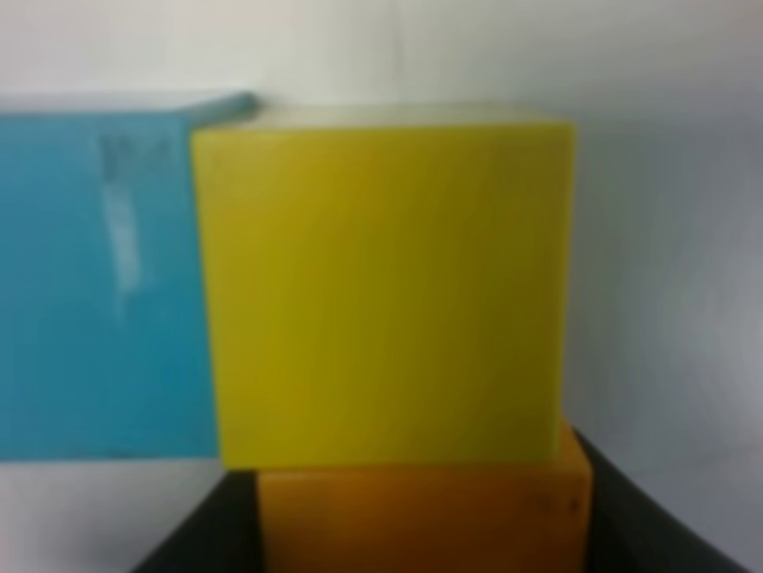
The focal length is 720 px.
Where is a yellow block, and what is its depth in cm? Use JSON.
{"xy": [385, 245], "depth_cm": 9.0}
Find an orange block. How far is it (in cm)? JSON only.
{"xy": [518, 516], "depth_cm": 10.3}
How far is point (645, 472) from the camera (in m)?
0.144
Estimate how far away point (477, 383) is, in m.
0.096
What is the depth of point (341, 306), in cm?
9.2
